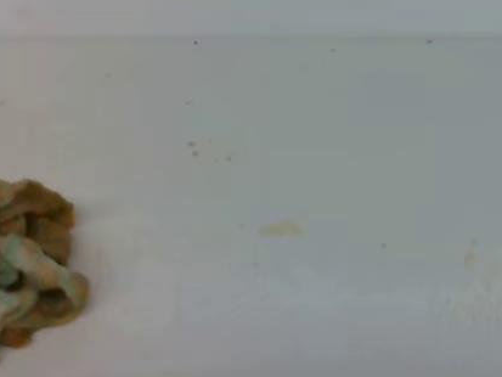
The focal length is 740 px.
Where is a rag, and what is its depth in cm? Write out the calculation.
Position in the image: (13, 271)
Edges: (24, 180), (24, 345)
Size in pixels = 345 - 180 = 165 px
Real size: about 7.9 cm
Depth = focal length * real size / size in pixels = 740 * 7.9 / 165 = 35.4 cm
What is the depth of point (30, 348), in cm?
33.5
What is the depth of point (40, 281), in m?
0.334
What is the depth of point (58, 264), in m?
0.341
